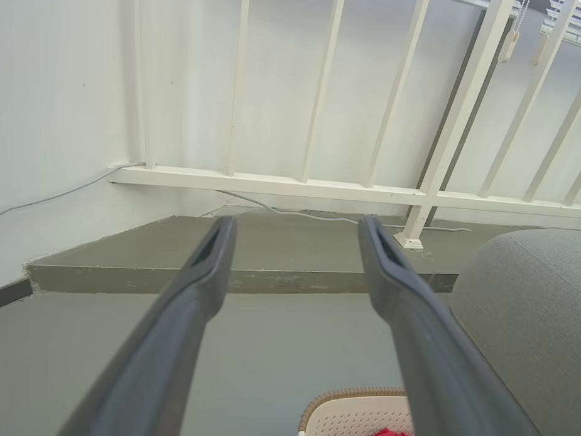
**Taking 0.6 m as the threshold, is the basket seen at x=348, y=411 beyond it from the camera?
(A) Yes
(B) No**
B

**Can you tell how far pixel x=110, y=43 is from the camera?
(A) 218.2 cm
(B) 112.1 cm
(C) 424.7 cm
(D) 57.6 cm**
D

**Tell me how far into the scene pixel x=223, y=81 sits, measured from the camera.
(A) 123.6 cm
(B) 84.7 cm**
B

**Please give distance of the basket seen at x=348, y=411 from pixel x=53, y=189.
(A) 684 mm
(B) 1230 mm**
A

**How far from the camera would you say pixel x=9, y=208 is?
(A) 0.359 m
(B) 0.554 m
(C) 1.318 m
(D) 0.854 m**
B

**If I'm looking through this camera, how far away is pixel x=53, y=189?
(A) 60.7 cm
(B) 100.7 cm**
A

